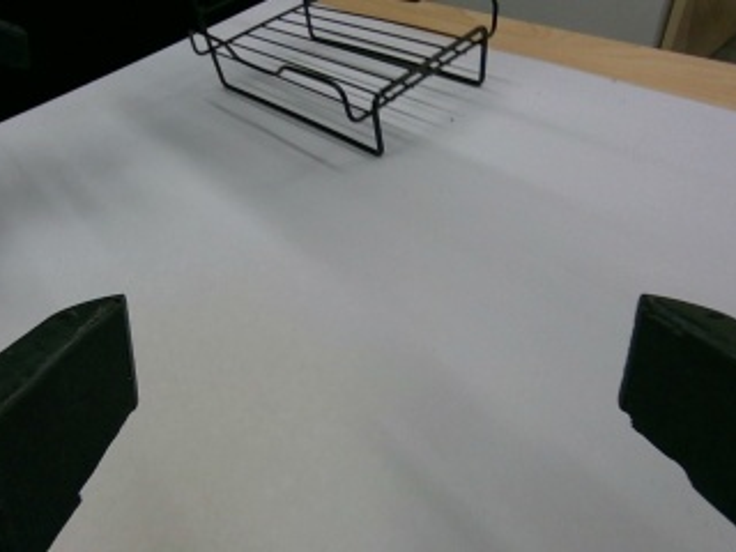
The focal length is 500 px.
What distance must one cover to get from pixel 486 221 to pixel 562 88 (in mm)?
150

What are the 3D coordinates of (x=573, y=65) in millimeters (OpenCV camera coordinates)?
(161, -166, 405)

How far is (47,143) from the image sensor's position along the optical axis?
406 millimetres

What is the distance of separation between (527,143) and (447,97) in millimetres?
81

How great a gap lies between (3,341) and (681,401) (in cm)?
30.6

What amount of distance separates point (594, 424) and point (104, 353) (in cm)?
17.9

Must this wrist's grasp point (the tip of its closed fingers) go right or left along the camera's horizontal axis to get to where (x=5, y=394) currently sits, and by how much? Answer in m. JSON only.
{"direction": "left", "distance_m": 0.045}

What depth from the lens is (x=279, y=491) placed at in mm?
189

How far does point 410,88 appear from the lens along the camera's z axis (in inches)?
15.03

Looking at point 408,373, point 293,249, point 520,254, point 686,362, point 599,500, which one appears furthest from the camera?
point 293,249

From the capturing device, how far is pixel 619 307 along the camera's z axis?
230 mm

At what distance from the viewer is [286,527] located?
0.591 ft

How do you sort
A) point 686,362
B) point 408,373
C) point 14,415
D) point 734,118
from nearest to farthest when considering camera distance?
point 14,415 → point 686,362 → point 408,373 → point 734,118

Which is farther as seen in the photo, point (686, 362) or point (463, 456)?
point (463, 456)

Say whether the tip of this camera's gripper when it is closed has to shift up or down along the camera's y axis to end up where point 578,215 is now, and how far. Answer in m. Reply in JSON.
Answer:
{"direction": "up", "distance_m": 0.041}

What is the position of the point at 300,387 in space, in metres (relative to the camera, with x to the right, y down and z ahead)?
(-0.030, 0.050, 0.220)

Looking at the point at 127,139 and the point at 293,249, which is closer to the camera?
the point at 293,249

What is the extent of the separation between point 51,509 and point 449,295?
0.658 feet

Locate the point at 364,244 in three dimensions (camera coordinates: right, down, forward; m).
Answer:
(-0.003, -0.017, 0.276)

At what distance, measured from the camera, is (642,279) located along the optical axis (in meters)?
0.239

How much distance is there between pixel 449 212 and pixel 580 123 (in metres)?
0.117

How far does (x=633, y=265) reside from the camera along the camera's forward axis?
245 mm

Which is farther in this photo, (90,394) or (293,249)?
(293,249)

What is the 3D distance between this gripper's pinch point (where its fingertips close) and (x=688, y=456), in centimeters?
6.2

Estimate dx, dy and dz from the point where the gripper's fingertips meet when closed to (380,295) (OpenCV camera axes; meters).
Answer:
(0.006, 0.001, 0.138)

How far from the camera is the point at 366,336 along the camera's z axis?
235 millimetres

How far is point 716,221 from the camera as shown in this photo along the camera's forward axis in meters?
0.257
